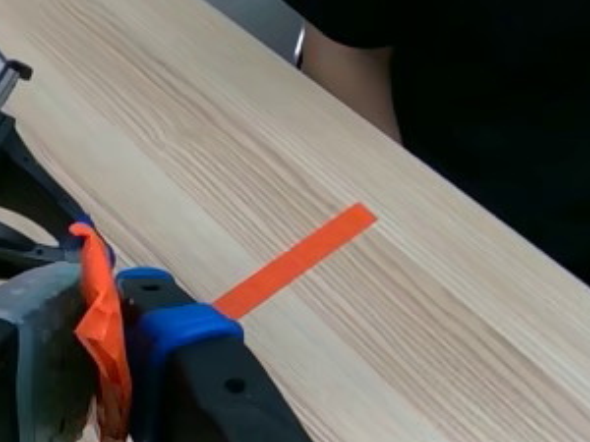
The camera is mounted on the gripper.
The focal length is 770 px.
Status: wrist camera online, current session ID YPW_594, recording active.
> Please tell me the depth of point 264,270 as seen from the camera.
51.6 cm
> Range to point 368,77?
70.1 cm
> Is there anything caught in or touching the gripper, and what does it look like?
A crumpled orange piece of material
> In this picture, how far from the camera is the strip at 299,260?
52.4 cm
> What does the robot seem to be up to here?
It seems to be handling a piece of orange material above a wooden table.
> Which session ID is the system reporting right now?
The current session ID is YPW_594.
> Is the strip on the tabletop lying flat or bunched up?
Lying flat
